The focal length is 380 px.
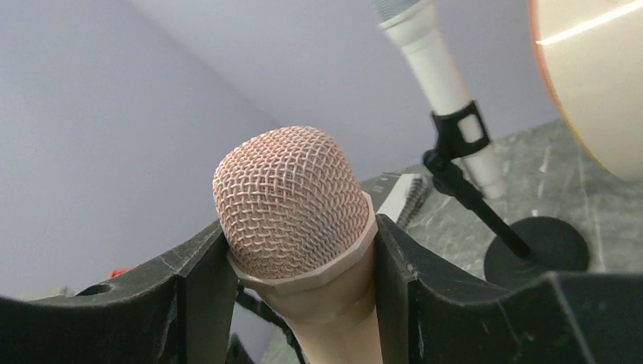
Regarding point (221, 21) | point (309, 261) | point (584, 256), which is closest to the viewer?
point (309, 261)

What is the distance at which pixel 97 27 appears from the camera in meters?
0.730

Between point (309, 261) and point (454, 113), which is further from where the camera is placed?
point (454, 113)

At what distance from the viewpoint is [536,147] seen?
537 millimetres

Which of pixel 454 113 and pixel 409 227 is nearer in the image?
pixel 454 113

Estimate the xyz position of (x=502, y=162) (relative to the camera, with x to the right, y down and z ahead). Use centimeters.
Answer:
(27.6, -2.9, 57.5)

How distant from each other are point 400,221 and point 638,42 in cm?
45.3

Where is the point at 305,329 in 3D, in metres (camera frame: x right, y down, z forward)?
(-0.005, 0.049, 0.127)

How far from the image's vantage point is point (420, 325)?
7.5 centimetres

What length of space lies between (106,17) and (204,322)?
83.9 cm

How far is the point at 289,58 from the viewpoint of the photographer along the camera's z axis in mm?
704

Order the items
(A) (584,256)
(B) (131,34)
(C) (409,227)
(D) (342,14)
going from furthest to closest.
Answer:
(B) (131,34) > (C) (409,227) > (D) (342,14) > (A) (584,256)

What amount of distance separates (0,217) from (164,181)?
0.255 meters

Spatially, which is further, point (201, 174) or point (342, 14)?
point (201, 174)

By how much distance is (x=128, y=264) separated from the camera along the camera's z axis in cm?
68.4

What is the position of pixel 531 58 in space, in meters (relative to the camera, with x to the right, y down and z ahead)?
(0.277, -0.163, 0.490)

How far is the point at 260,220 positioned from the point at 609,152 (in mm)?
315

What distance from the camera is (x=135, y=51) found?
29.99 inches

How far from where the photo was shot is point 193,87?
0.814 meters

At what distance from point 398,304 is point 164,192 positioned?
72.1 cm

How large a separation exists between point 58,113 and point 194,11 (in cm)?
30.9

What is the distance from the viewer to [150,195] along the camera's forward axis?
72.5 cm

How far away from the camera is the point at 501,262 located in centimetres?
44.2
